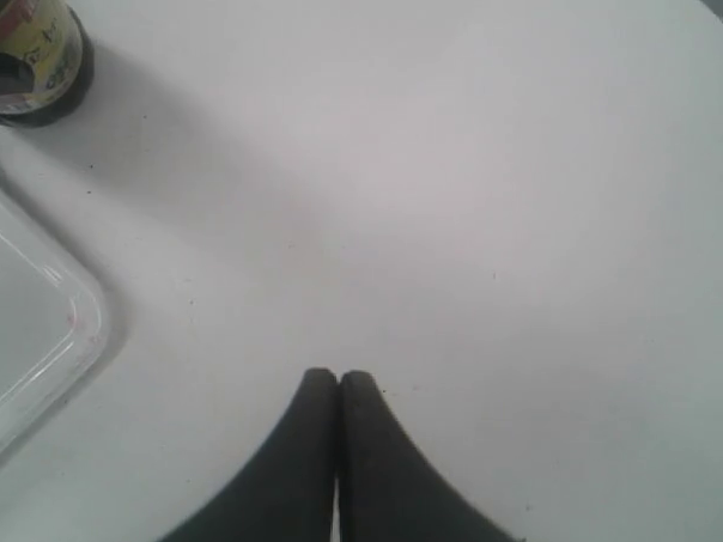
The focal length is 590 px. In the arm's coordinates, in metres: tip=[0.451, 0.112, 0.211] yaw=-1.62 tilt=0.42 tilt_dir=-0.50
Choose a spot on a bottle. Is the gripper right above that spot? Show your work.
Bottle: pixel (24, 50)
Where the gripper would land: (257, 326)
Gap right in the image ≈ -0.088 m
Gap up in the image ≈ 0.103 m
Image right, in the arm's axes = (cos(yaw), sin(yaw)) = (cos(-1.62), sin(-1.62)) = (-0.049, -0.999)
Image up, in the arm's axes = (-sin(yaw), cos(yaw)) = (0.999, -0.049)
Move = gap right * image right + gap up * image up = -0.088 * (-0.049, -0.999) + 0.103 * (0.999, -0.049) = (0.107, 0.083) m
Target = tip + move = (0.451, 0.112) + (0.107, 0.083) = (0.558, 0.195) m
Length of the move = sqrt(0.107^2 + 0.083^2) = 0.135 m
Lined up (within 0.02 m)? 0.135 >= 0.02, so no
